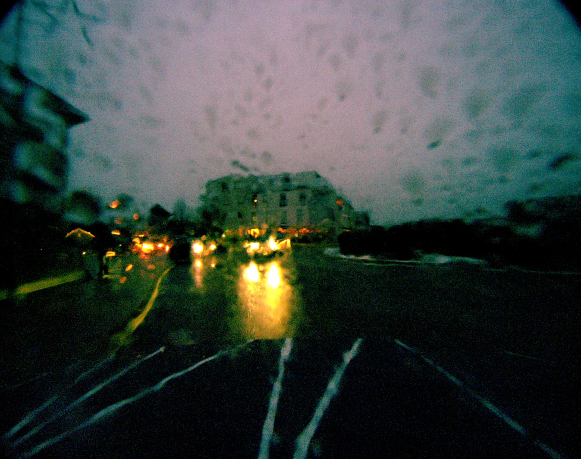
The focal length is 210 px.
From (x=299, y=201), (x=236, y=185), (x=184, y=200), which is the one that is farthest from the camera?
(x=236, y=185)

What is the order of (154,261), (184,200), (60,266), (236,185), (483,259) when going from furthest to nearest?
(236,185), (184,200), (154,261), (483,259), (60,266)

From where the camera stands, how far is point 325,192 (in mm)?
37476

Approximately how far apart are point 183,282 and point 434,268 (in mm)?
9204

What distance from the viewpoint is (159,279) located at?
739 cm

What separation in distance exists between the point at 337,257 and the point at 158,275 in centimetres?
875

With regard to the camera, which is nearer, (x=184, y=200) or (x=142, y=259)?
(x=142, y=259)

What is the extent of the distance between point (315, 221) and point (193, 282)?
2892 centimetres

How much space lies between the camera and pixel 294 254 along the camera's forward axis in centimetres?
1540

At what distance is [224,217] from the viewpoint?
36936 millimetres

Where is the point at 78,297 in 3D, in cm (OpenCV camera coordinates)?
(-524, 168, 516)

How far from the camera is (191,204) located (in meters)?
39.8

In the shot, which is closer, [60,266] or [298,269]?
[60,266]

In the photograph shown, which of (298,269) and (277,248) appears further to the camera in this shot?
(277,248)

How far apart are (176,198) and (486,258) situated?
140 feet

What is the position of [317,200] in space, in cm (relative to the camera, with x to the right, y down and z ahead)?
(449, -475, 3501)

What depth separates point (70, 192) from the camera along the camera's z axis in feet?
33.6

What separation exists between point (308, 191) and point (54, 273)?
107 feet

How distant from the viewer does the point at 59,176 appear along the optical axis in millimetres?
10035

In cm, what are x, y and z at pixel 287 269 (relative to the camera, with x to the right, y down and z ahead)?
(-16, 181, 951)

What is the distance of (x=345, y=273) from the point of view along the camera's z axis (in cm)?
807

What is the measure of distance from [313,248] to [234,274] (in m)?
14.2

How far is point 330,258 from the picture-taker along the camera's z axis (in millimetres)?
12066
